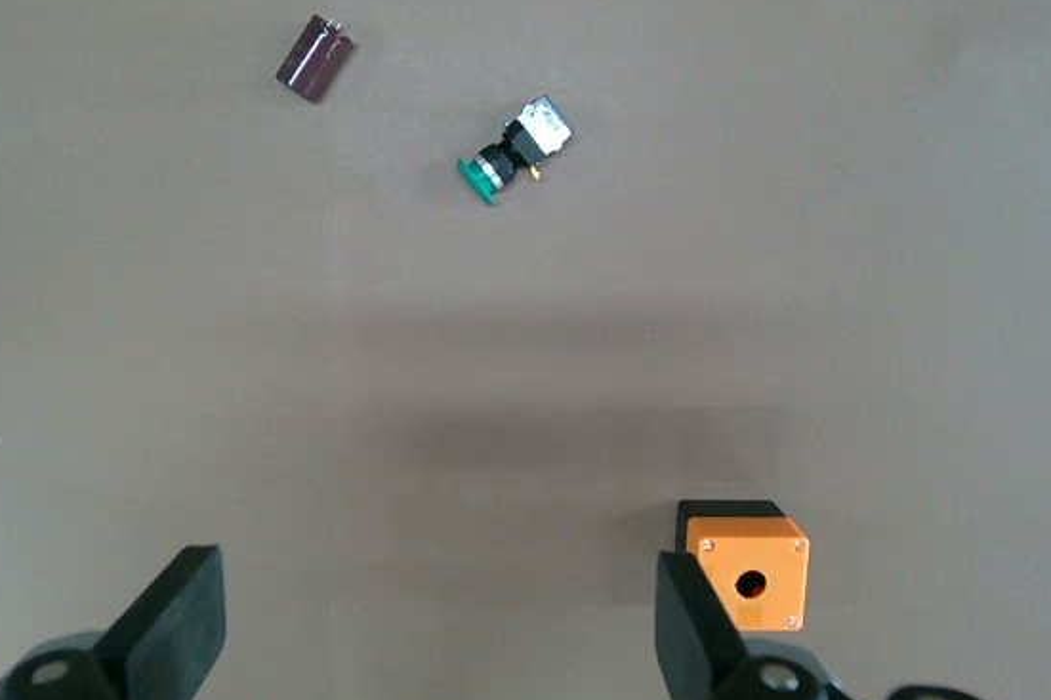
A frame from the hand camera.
Q1. To line the green-capped switch at (510, 157) up vertically with the dark red cylinder at (317, 58) in the picture, must the green-capped switch at (510, 157) slide to the left?
A1. yes

Q2. If every pixel's y is replaced by the image height minus y, which side of the green-capped switch at (510, 157) does the dark red cylinder at (317, 58) land on, right or left?
A2. left

